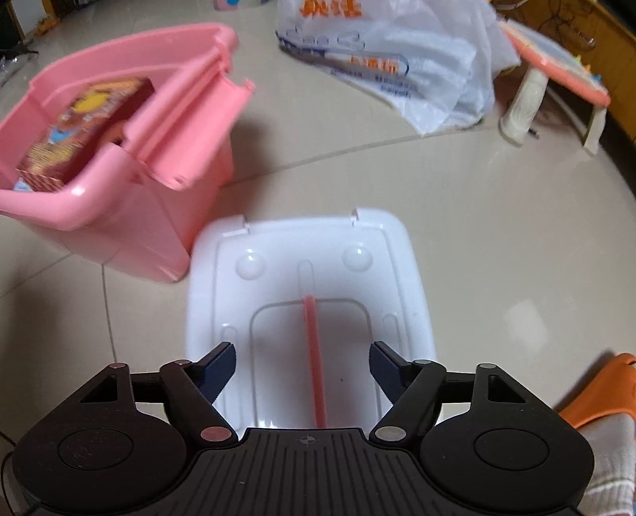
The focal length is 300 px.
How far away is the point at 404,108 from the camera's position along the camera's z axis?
0.329 meters

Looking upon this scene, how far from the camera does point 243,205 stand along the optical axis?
27.4 cm

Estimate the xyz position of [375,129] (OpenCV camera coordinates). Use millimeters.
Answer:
(83, -177, 322)

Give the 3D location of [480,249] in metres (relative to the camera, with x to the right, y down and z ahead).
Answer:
(0.178, -0.028, 0.265)

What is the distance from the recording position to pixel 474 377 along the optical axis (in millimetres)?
79

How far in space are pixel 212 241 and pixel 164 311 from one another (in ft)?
0.245

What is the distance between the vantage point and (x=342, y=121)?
325 millimetres

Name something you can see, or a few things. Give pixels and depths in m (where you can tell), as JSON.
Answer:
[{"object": "bin", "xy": [119, 174], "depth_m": 0.095}, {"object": "pink handle", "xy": [313, 357], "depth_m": 0.200}, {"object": "small pink-topped table", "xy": [560, 71]}]

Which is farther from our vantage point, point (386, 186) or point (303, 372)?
point (386, 186)

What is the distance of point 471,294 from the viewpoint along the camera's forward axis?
0.247m

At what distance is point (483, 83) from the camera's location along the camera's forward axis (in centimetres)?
25.8

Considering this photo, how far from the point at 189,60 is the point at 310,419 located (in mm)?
268

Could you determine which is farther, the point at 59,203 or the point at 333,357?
the point at 333,357

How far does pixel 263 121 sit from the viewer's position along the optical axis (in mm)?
321

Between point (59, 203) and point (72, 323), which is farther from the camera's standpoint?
point (72, 323)

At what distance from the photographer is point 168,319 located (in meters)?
0.230

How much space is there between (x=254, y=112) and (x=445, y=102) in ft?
0.792

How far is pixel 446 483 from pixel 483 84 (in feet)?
1.312
